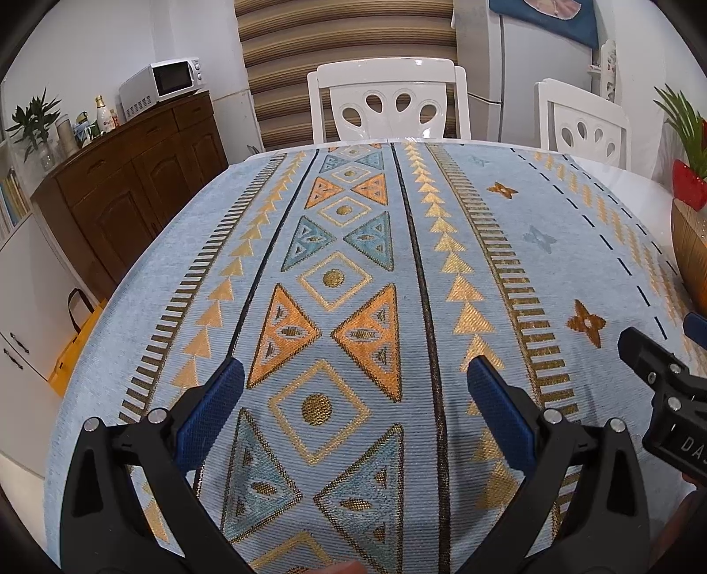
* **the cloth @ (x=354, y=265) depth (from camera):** 216 millimetres
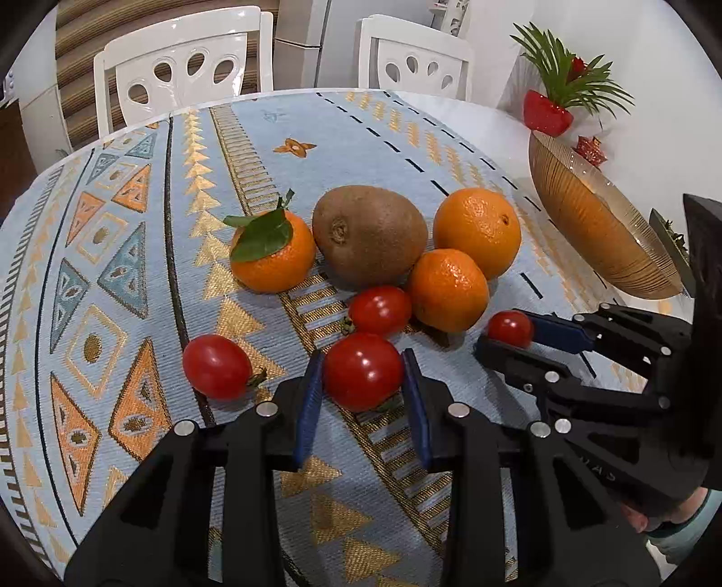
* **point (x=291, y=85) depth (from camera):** 919 millimetres
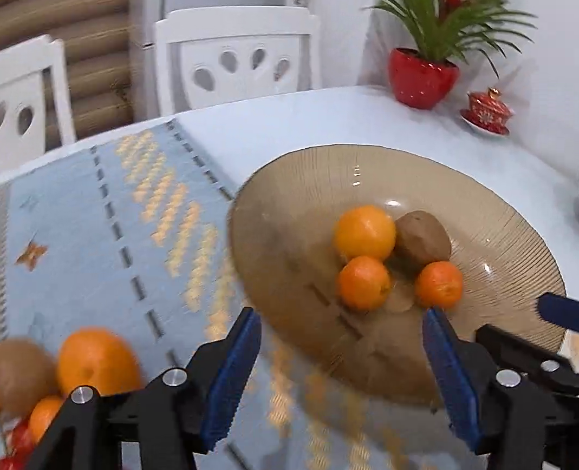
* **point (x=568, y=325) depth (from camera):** 136 millimetres
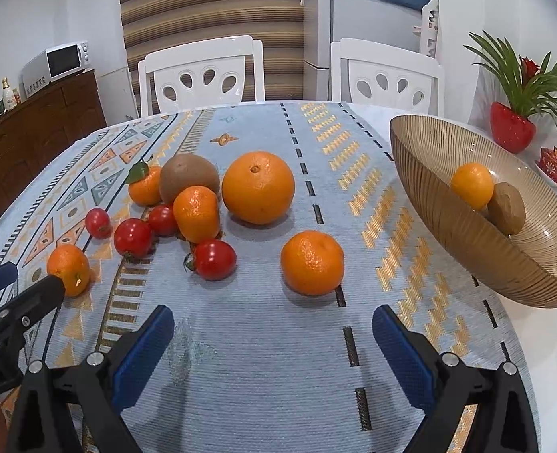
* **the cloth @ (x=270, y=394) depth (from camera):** 113 millimetres
